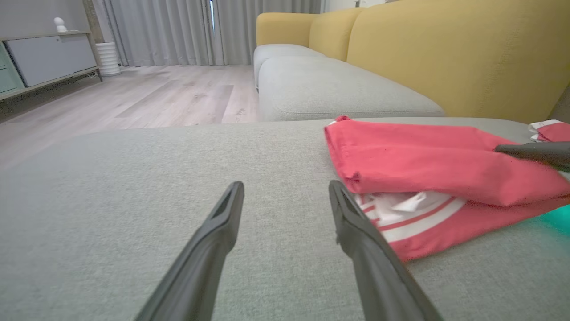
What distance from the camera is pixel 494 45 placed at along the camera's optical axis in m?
0.548

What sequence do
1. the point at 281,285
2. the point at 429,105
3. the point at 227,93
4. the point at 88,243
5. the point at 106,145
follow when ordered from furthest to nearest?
the point at 227,93 → the point at 429,105 → the point at 106,145 → the point at 88,243 → the point at 281,285

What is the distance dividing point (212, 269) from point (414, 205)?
171 millimetres

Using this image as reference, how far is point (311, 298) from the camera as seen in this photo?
14.6 cm

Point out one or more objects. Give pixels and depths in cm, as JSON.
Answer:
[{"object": "wood floor", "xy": [156, 93], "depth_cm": 189.8}]

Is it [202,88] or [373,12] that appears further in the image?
[202,88]

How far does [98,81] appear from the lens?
7.396 feet

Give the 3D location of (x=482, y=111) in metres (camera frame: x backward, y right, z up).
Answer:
(-0.615, 0.578, 0.171)

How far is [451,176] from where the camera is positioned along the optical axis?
0.625ft

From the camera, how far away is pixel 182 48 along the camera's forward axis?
3.115 metres

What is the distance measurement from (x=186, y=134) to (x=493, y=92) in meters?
0.797

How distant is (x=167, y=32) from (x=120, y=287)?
380.8cm

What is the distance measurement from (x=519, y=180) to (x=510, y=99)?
23.22 inches

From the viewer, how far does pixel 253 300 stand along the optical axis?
0.144 meters

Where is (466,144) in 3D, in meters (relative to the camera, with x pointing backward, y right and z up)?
(-0.256, 0.219, 0.031)

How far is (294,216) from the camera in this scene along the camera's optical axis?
20.0 centimetres

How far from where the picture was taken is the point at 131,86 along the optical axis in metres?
2.112

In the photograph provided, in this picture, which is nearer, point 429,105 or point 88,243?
point 88,243
